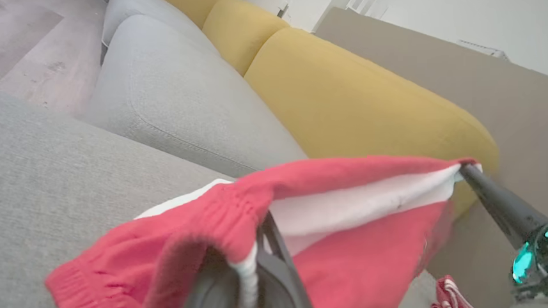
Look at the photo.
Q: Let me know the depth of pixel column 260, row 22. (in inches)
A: 67.9 inches.
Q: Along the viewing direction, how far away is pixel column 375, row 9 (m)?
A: 1.911 metres.
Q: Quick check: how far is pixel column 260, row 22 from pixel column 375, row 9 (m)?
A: 0.681 metres.
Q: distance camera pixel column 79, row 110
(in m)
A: 1.053 metres.
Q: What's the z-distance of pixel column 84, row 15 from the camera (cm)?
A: 214.7 centimetres.
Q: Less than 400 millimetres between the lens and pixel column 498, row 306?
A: No.
